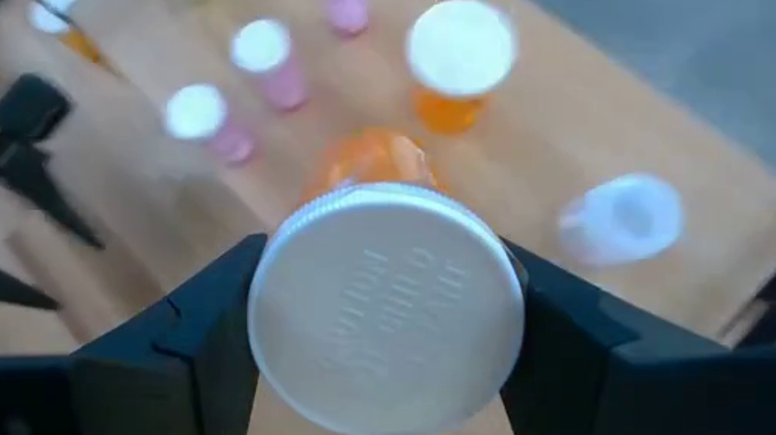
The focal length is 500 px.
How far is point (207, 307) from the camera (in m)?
0.071
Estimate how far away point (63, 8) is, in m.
0.330
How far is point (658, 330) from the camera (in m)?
0.064
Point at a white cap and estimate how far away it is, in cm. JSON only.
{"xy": [382, 307], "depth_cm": 7.6}
